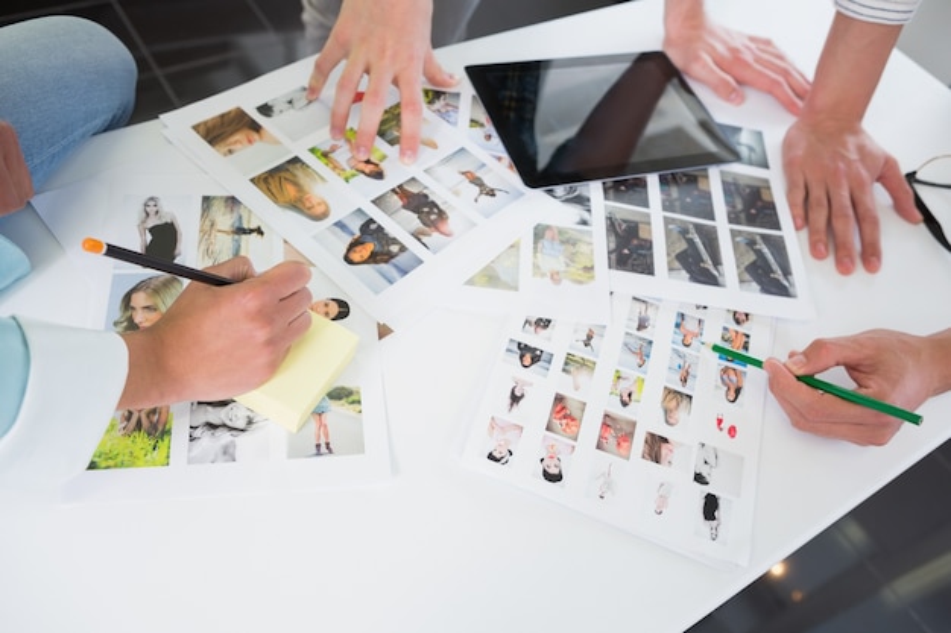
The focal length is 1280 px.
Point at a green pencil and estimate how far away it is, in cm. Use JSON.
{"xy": [827, 387], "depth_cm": 106.6}
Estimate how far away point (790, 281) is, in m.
1.180
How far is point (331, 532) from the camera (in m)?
0.977
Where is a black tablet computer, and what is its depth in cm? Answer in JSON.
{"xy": [599, 119], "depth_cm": 126.9}
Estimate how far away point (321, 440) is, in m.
1.016
